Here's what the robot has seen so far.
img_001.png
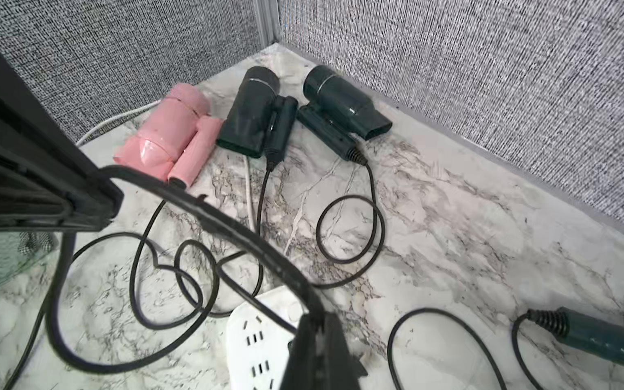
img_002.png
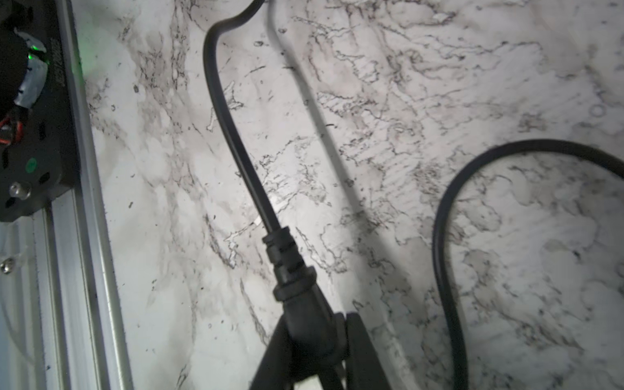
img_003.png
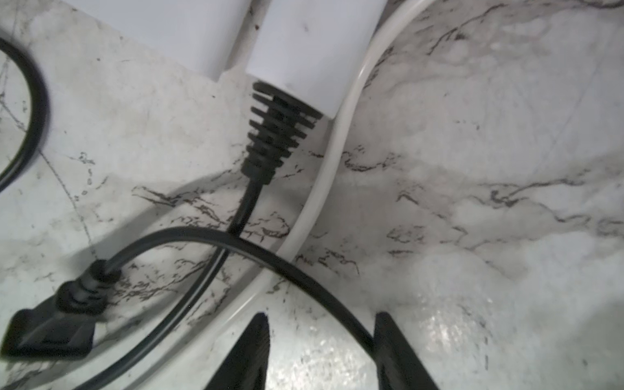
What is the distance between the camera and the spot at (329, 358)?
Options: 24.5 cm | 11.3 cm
11.3 cm

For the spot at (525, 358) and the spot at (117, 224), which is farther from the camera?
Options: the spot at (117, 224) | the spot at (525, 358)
the spot at (117, 224)

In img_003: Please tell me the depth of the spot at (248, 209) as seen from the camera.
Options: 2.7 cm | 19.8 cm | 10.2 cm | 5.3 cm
10.2 cm

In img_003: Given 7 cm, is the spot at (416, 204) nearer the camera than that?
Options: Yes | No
No

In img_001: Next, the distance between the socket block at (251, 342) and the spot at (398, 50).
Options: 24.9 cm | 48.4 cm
48.4 cm

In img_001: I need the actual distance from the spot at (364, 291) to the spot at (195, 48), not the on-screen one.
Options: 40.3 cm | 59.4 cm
59.4 cm

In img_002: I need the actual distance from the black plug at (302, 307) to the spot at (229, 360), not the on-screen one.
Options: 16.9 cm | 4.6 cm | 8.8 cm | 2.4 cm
8.8 cm

